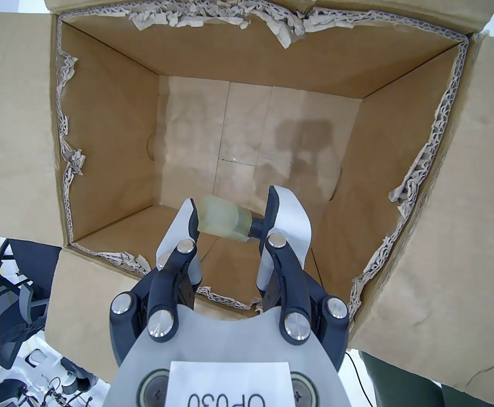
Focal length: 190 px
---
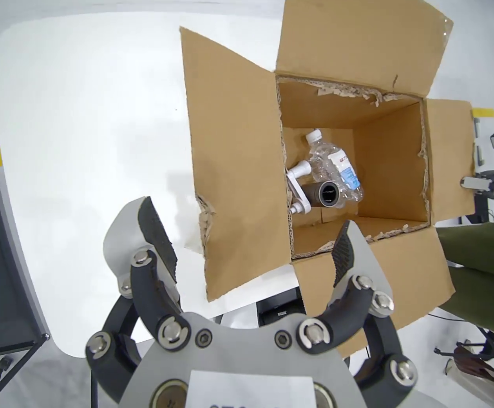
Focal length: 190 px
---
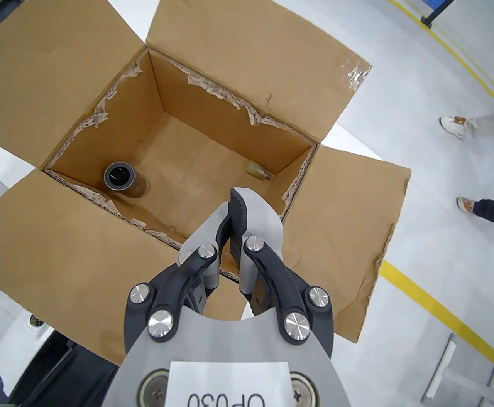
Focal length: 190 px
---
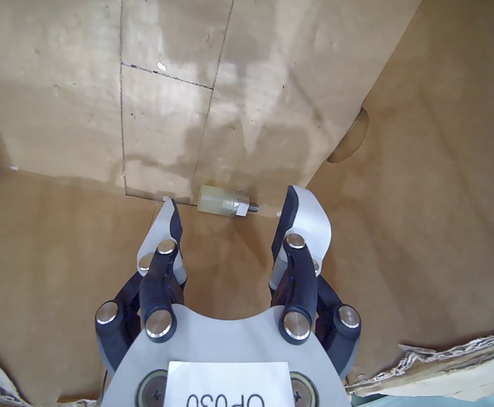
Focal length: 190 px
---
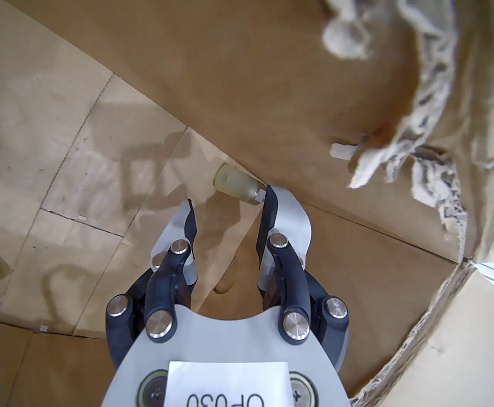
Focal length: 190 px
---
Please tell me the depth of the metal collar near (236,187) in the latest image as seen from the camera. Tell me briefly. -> Approximately 165 mm.
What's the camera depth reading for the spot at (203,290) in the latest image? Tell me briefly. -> Looks like 211 mm.
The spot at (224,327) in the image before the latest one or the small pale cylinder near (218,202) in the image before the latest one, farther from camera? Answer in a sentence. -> The small pale cylinder near (218,202) in the image before the latest one is the farther one.
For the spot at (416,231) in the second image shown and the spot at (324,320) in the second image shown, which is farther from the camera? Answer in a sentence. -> The spot at (416,231) in the second image shown lies farther out.
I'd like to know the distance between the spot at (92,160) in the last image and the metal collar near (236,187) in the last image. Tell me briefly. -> Roughly 111 mm in a straight line.
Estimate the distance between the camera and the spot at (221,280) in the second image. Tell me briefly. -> Maybe 165 mm.
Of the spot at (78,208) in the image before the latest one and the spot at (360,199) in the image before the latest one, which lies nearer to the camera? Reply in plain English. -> Closer: the spot at (360,199) in the image before the latest one
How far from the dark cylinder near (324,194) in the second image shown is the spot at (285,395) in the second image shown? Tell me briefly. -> About 379 mm apart.
